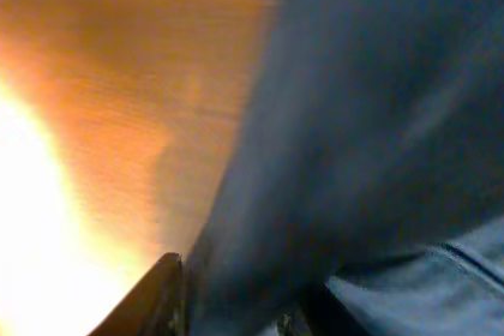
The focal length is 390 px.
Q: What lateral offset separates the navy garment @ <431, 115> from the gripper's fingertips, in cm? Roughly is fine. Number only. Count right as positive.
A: 5
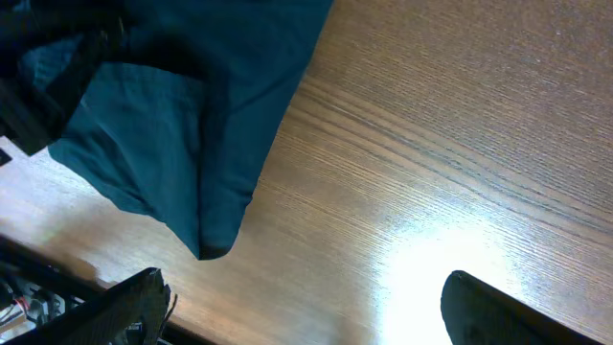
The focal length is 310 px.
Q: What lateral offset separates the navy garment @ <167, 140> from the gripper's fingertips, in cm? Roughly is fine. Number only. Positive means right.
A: -11
